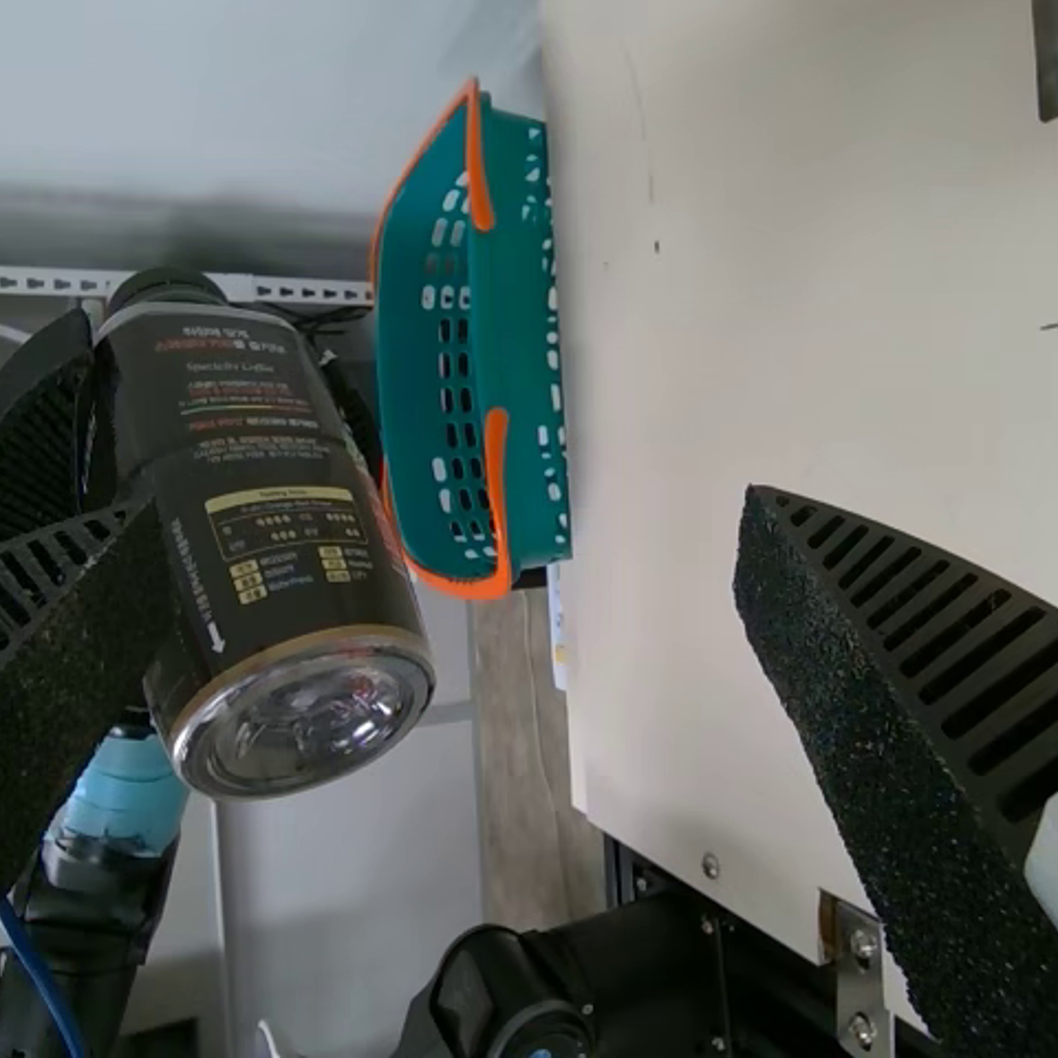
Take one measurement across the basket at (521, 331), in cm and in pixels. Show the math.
Actual size: about 38.1 cm
Edge pixels: (452, 103), (482, 596)
Size in pixels = sqrt((482 - 452)^2 + (596 - 103)^2) = 494 px
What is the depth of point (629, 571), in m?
0.56
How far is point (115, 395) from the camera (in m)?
0.22
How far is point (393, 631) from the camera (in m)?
0.19
